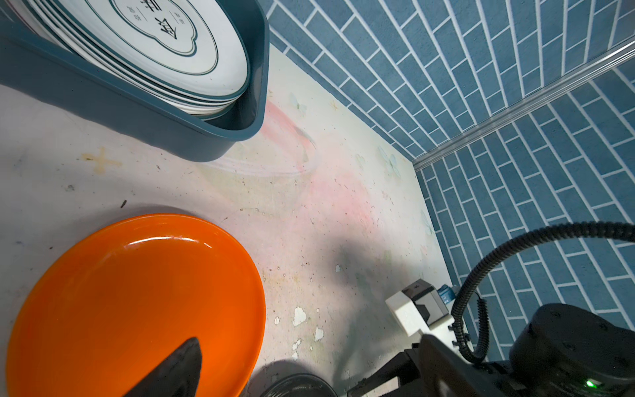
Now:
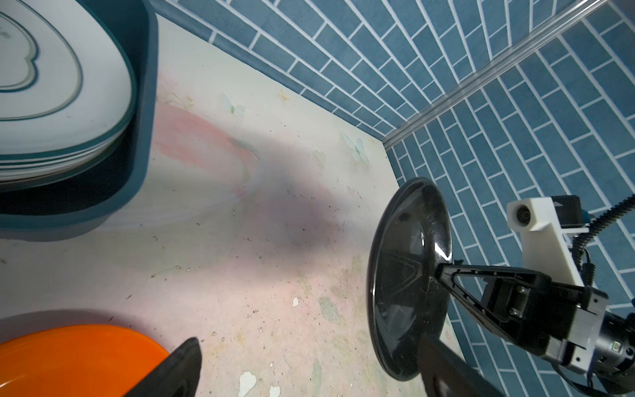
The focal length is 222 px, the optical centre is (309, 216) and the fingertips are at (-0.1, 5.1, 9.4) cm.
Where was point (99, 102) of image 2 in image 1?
[227, 74]
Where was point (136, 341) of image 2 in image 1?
[235, 246]
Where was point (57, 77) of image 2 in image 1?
[205, 52]
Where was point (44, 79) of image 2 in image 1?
[199, 52]
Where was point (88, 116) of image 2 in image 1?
[221, 81]
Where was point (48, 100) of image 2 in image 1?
[201, 66]
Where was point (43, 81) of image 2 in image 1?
[198, 53]
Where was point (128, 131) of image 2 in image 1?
[240, 98]
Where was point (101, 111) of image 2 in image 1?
[229, 80]
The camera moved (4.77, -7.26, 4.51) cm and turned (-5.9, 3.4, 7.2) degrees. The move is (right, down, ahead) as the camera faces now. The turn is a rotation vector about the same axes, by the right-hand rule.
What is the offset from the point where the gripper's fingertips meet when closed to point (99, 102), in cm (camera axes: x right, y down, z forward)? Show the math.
Same point in image 1: (227, 74)
Lens distortion: small
Corrected for the turn = (227, 74) rotated by (5.9, -3.4, -7.2) degrees = (184, 49)
Shift in x = 184 − 99 = 85 px
Pixels from centre = 184 − 309 = -125 px
Depth = (focal length × move right − pixels from centre × move ahead) ÷ shift = (222 × 4.77 − (-125) × 4.51) ÷ 85 = (1058.94 − (-563.75)) ÷ 85 = 1622.69 ÷ 85 = 19.1 cm
Right of the camera ≈ -17.9 cm
Down from the camera ≈ -9.2 cm
Offset = (right, down, depth) − fingertips = (-17.9, -9.2, 19.1) − (-0.1, 5.1, 9.4) = (-17.8, -14.3, 9.7) cm
Between the fingers? no
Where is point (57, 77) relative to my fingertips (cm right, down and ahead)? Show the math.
Same point in image 1: (205, 52)
Lens distortion: small
Corrected for the turn = (205, 52) rotated by (5.9, -3.4, -7.2) degrees = (154, 24)
Shift in x = 154 − 57 = 97 px
Pixels from centre = 154 − 309 = -155 px
Depth = (focal length × move right − pixels from centre × move ahead) ÷ shift = (222 × 4.77 − (-155) × 4.51) ÷ 97 = (1058.94 − (-699.05)) ÷ 97 = 1757.99 ÷ 97 = 18.1 cm
Right of the camera ≈ -20.4 cm
Down from the camera ≈ -10.7 cm
Offset = (right, down, depth) − fingertips = (-20.4, -10.7, 18.1) − (-0.1, 5.1, 9.4) = (-20.3, -15.8, 8.7) cm
Between the fingers? no
